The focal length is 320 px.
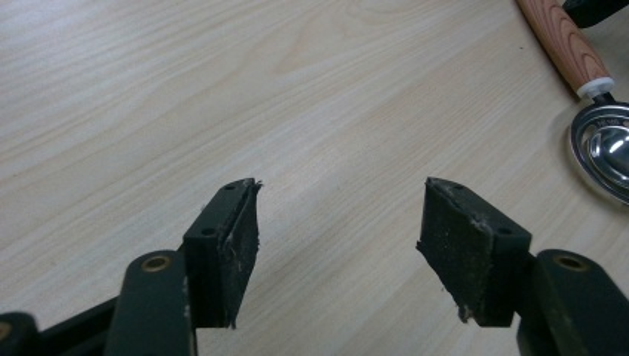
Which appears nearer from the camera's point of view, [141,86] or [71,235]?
[71,235]

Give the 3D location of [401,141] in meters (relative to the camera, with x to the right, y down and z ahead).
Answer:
(0.049, -0.020, 0.179)

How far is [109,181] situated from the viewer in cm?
14.0

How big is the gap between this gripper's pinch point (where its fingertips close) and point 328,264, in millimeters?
45

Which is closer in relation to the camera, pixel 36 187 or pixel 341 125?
pixel 36 187

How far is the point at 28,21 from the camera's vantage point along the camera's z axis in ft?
0.556

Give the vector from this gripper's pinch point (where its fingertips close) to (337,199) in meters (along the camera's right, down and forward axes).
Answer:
(0.001, 0.004, 0.044)

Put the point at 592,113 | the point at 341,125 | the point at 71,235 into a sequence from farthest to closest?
the point at 592,113 > the point at 341,125 > the point at 71,235

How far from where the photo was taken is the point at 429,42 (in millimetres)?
220

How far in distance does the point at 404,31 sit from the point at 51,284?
236 mm

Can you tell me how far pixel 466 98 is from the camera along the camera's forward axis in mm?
203

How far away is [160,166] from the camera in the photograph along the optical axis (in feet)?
0.483

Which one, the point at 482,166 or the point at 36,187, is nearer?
the point at 36,187

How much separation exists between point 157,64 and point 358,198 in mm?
128

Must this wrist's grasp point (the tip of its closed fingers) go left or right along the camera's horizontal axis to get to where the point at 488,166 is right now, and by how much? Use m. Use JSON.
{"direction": "right", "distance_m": 0.090}

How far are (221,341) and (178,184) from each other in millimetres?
69

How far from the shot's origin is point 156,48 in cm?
17.6

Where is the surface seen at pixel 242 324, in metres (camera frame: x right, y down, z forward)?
(-0.028, 0.059, 0.128)

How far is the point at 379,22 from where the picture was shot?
0.218 meters

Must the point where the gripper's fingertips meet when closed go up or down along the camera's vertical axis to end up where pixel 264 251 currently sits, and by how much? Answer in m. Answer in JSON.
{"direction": "down", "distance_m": 0.026}

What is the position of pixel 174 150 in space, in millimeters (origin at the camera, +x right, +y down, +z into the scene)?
(-66, -13, 152)

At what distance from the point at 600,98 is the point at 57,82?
0.316 metres

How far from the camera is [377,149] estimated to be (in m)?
0.174

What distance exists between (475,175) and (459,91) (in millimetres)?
61

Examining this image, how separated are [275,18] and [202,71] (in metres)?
0.063

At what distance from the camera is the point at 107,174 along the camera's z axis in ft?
0.463

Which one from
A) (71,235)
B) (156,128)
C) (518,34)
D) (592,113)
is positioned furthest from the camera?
(518,34)
